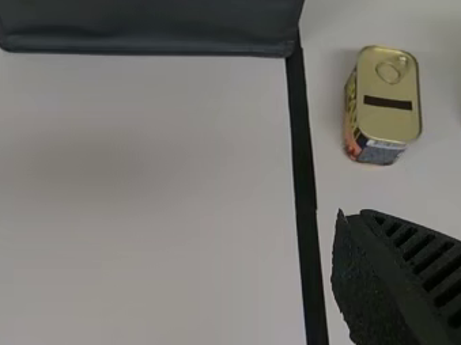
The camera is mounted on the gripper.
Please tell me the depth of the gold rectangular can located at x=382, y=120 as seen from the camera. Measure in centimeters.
45.4 centimetres.

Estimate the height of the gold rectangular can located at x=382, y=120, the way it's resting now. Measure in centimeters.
4.9 centimetres.

